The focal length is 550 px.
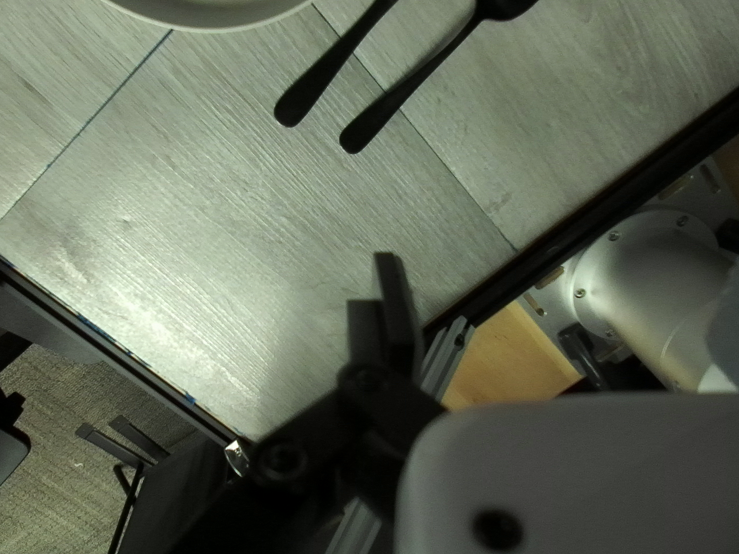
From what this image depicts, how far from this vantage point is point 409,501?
76mm

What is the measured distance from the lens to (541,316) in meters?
0.511

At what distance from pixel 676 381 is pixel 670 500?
35.6 centimetres

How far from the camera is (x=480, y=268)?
482 millimetres

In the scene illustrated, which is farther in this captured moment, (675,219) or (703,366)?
(675,219)

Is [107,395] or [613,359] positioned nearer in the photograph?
[613,359]

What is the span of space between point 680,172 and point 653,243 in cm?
5.9

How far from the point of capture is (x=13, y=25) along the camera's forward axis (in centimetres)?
35.2

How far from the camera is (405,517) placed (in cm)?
7.5

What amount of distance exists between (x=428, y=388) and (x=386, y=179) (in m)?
0.171

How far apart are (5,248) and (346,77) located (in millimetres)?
296

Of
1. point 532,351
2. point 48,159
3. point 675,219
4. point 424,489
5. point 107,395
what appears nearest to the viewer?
point 424,489

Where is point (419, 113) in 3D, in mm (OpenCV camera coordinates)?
(36, -122, 414)

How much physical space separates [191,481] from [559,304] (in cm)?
120.4

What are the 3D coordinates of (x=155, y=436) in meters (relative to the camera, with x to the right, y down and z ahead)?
(-0.681, 0.508, 1.722)

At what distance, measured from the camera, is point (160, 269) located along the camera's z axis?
1.454 ft

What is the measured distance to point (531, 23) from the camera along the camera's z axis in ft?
1.303

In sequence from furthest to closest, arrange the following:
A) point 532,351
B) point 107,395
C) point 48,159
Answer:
point 107,395
point 532,351
point 48,159

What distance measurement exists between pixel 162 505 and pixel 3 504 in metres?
0.784

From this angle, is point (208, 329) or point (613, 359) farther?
point (613, 359)

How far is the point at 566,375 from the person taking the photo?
55.2cm

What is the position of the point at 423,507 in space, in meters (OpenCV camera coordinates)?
(0.007, 0.030, 0.073)

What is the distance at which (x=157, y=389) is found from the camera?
0.497m
